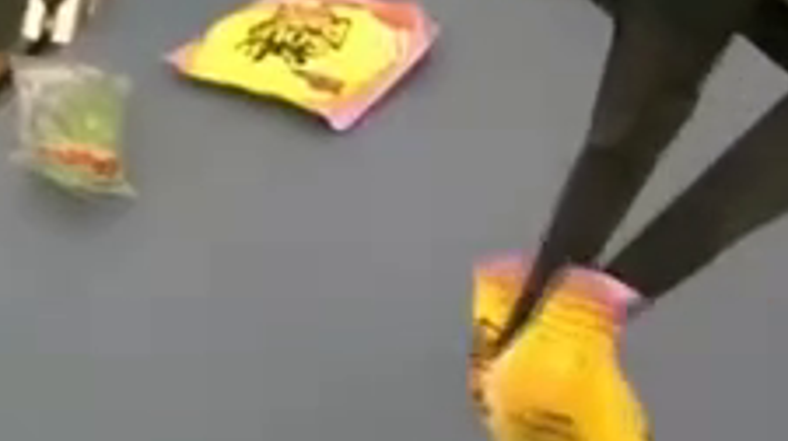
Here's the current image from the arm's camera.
### With view-space z negative in front of the camera, would the gummy packet at pixel column 71, row 99 or the yellow packet at pixel column 555, row 397 have a z of greater magnitude? Answer the gummy packet at pixel column 71, row 99 or the yellow packet at pixel column 555, row 397.
The gummy packet.

### Would someone who claims the gummy packet at pixel column 71, row 99 lies right of the image centre be mistaken?
Yes.

### Using a camera frame where z increases straight out from the lens, is the z value of the gummy packet at pixel column 71, row 99 smaller than that of the yellow packet at pixel column 555, row 397?
No.

### Suppose each object is pasted where the other one was. Is the yellow packet at pixel column 555, row 397 now to the left or right of the gummy packet at pixel column 71, row 99?
Left.

